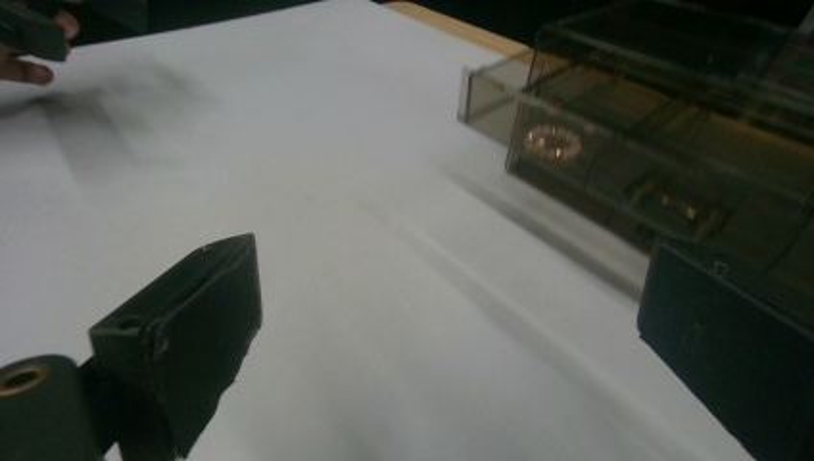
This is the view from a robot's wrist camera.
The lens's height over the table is 182mm.
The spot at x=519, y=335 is 0mm above the table.
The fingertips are 100mm off the table.
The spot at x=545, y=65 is 83mm above the table.
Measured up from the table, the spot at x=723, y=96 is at 98mm.
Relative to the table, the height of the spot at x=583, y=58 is 93mm.
